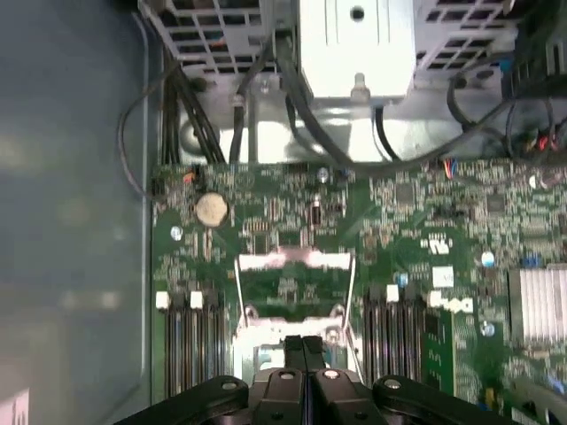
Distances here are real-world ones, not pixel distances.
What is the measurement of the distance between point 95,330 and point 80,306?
1.8 centimetres

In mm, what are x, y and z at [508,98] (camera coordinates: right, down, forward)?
(118, -61, 180)

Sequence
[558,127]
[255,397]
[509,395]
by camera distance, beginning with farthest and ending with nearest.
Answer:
[558,127], [509,395], [255,397]

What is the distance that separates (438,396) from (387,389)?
0.014 metres

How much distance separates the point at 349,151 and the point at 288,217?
0.206 feet

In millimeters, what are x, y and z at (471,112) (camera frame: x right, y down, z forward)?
(131, -72, 240)

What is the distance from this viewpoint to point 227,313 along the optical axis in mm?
221

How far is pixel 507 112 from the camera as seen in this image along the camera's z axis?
0.746 feet

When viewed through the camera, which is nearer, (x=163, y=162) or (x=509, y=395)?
(x=509, y=395)

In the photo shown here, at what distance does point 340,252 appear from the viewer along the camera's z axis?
22.2 cm

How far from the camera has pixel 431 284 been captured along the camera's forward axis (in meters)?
0.220

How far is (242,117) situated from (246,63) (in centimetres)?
3.6

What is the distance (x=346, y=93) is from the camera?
0.479 ft

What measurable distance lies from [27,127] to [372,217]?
182mm

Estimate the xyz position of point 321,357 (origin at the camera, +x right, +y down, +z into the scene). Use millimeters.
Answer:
(15, 53, 132)

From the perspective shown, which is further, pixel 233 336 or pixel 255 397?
pixel 233 336

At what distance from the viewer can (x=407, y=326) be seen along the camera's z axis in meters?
0.215

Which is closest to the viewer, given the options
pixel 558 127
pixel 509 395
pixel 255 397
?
pixel 255 397

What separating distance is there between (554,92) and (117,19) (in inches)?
8.98

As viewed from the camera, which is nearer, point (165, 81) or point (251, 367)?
point (251, 367)

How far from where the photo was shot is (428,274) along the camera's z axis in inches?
8.69

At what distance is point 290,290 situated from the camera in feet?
0.727

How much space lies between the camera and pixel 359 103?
153mm
